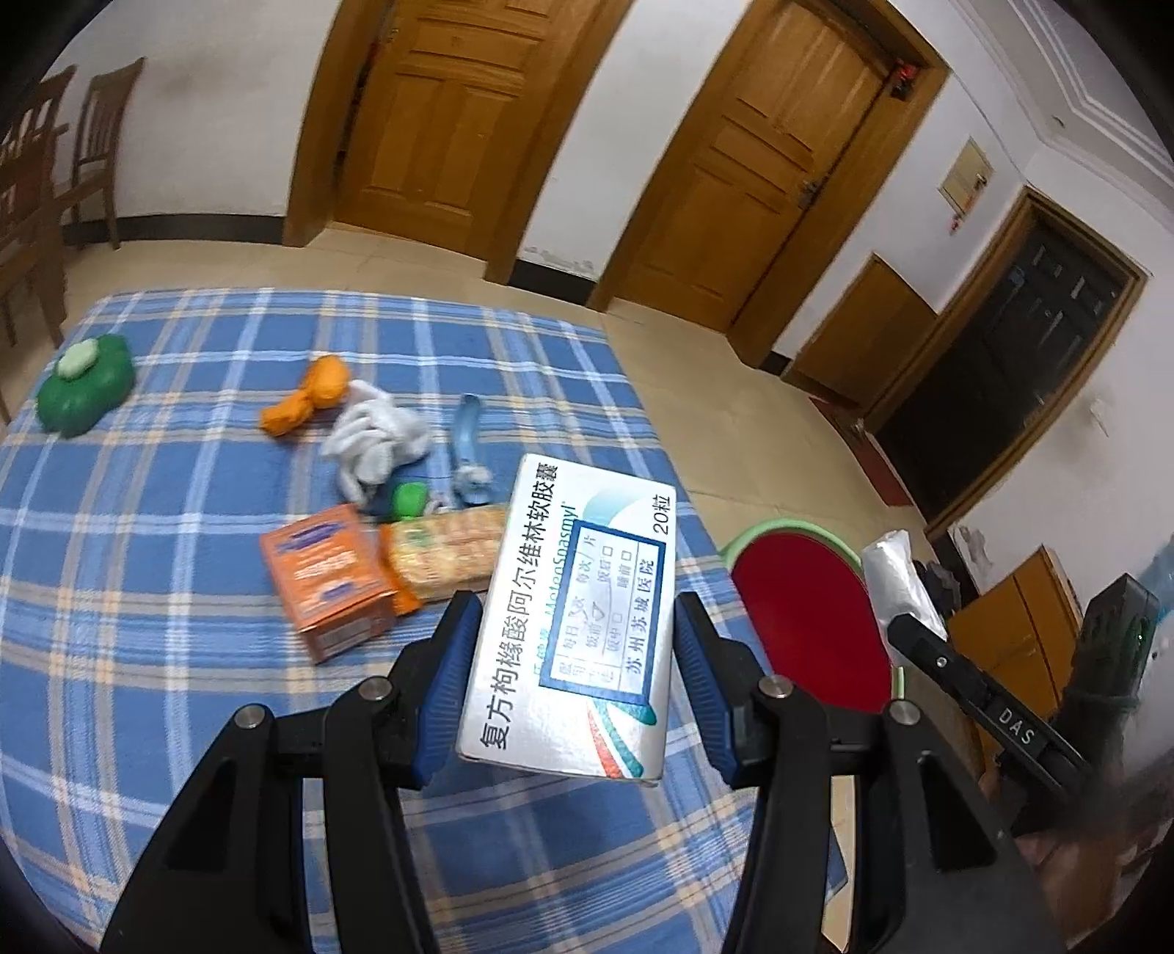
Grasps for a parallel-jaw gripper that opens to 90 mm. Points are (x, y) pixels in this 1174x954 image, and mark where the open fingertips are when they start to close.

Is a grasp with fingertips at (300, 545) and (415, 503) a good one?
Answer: No

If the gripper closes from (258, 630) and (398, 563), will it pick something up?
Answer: Yes

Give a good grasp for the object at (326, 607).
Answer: [[267, 625], [390, 569]]

